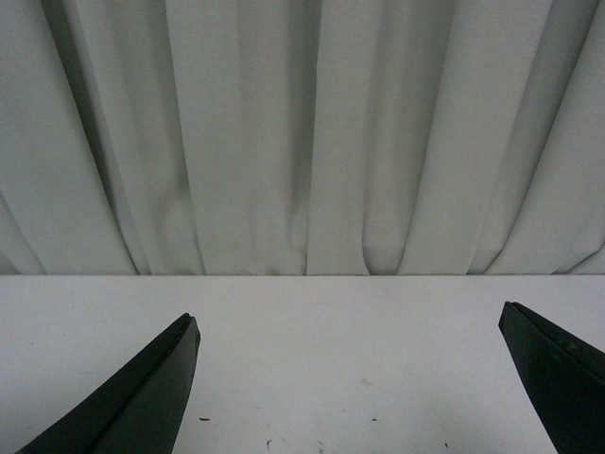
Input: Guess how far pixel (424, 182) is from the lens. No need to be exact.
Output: Measured from the camera, pixel (424, 182) is 43 cm away.
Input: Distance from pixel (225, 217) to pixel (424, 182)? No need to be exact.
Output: The distance of pixel (424, 182) from pixel (225, 217) is about 24 cm.
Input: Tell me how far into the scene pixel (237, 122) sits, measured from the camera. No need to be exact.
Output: The distance between the lens and pixel (237, 122) is 39 cm.
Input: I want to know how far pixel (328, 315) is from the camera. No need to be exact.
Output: The camera sees pixel (328, 315) at a depth of 46 cm.
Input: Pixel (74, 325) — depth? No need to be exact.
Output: Pixel (74, 325) is at a depth of 46 cm.
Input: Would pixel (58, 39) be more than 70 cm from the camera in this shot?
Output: No
